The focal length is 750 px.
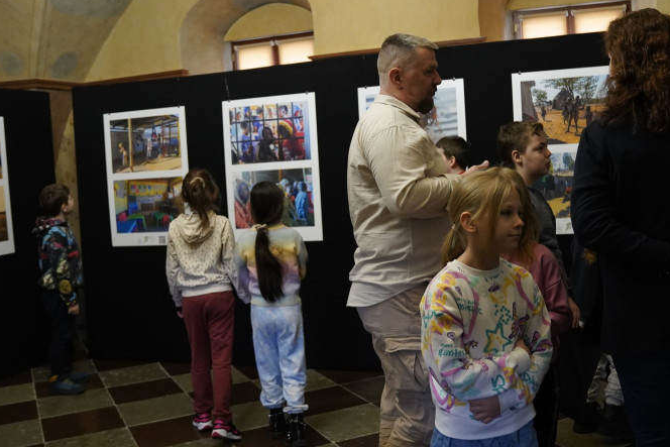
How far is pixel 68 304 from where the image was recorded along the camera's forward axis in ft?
20.8

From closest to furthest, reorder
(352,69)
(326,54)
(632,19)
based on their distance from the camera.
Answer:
(632,19) < (352,69) < (326,54)

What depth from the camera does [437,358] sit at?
7.05 feet

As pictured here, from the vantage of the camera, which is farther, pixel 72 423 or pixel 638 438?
pixel 72 423

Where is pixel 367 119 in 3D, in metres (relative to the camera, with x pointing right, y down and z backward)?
(0.14, -0.42, -3.05)

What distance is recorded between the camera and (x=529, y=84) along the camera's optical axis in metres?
5.78

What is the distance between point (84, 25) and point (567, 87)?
18.4 feet

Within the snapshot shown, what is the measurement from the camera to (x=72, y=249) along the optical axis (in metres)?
6.32

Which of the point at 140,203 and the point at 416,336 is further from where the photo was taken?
the point at 140,203

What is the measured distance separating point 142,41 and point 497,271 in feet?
24.5

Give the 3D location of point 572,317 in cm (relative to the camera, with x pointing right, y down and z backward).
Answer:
(92, 36, -285)

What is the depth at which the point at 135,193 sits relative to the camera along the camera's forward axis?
23.9 ft

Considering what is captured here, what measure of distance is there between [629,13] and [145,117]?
560 cm

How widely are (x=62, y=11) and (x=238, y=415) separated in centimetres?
525

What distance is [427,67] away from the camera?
306 centimetres

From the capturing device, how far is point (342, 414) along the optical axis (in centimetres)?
528

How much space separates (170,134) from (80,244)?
7.00ft

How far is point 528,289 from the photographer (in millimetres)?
2272

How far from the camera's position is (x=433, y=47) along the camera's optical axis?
3.12 m

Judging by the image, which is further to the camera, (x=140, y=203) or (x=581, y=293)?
(x=140, y=203)

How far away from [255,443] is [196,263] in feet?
3.97

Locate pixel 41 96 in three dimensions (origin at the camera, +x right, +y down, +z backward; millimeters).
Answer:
(-2978, -1294, -7783)

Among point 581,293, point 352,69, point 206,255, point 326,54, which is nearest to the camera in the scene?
point 581,293
